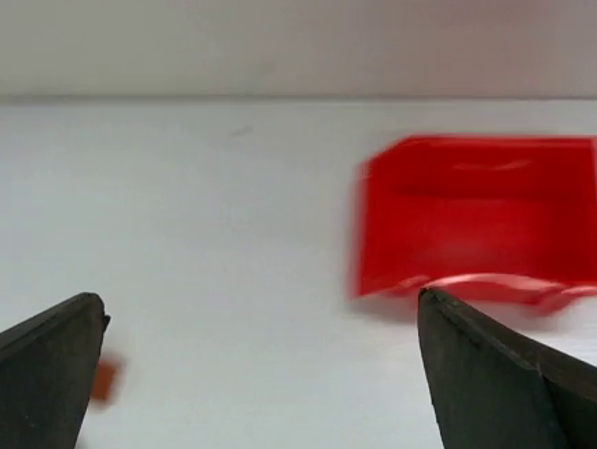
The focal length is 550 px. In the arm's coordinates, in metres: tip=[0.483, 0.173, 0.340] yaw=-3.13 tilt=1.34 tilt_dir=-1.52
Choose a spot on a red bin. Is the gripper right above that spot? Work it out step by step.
Red bin: pixel (479, 215)
Where the gripper would land: (352, 431)
Gap right in the picture ≈ 0.122 m
Gap up in the picture ≈ 0.170 m
Picture right, in the arm's axes = (cos(yaw), sin(yaw)) = (cos(-3.13), sin(-3.13)) = (-1.000, -0.012)
Picture up, in the arm's axes = (-sin(yaw), cos(yaw)) = (0.012, -1.000)
Move = gap right · picture right + gap up · picture up = 0.122 · (-1.000, -0.012) + 0.170 · (0.012, -1.000) = (-0.120, -0.171) m
New position = tip + move = (0.483, 0.173) + (-0.120, -0.171) = (0.363, 0.002) m
Length of the move = √((-0.120)² + (-0.171)²) = 0.209 m
Lined up (within 0.02 m)? 0.209 ≥ 0.02, so no
